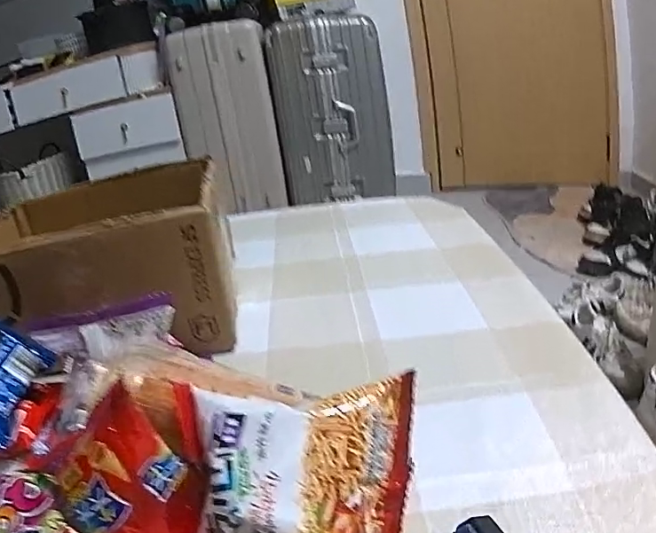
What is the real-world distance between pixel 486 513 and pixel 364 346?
170mm

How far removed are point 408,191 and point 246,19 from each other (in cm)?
110.5

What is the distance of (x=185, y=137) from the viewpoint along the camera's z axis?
1833 mm

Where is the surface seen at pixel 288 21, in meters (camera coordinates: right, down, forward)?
(-0.097, -0.836, 1.720)

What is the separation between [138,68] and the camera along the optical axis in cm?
173.4

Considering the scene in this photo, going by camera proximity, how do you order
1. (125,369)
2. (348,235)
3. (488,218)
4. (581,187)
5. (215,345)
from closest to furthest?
(125,369), (215,345), (348,235), (488,218), (581,187)

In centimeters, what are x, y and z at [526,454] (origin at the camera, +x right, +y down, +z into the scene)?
(11.3, 9.7, 27.5)

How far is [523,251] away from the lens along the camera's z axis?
1792 millimetres

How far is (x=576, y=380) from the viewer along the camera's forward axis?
13.10 inches

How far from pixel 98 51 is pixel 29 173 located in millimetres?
542

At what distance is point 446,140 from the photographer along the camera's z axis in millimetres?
2422

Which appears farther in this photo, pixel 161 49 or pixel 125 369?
pixel 161 49

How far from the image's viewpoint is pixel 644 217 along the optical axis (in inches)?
68.58

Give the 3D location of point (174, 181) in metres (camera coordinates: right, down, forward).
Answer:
(-0.140, -0.083, 0.495)

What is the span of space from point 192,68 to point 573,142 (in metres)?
1.800

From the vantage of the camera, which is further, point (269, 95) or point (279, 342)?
point (269, 95)

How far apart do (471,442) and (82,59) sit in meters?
1.928

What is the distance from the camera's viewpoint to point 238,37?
1703 millimetres

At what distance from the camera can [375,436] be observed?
21.4cm

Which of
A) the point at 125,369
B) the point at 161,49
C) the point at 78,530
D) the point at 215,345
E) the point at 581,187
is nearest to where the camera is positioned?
the point at 78,530

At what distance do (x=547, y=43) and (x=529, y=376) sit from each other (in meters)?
2.438

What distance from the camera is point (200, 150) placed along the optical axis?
1.853 meters
